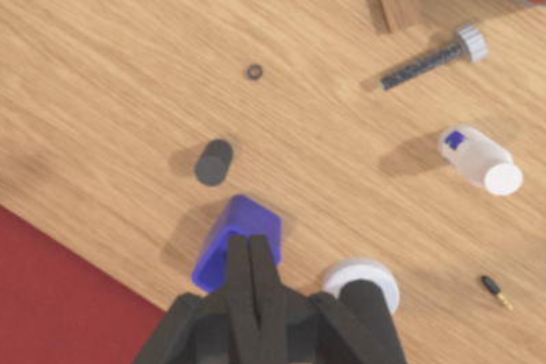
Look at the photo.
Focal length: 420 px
gripper translation to the bolt at column 460, row 45: 22.8 cm to the right; 5.4 cm up; 27.7 cm forward
the cylinder at column 214, row 162 lateral side relative to the gripper: left
finger alignment to the nut: 3.4 cm to the right; 1.7 cm up
the bottle L/R of the gripper: right
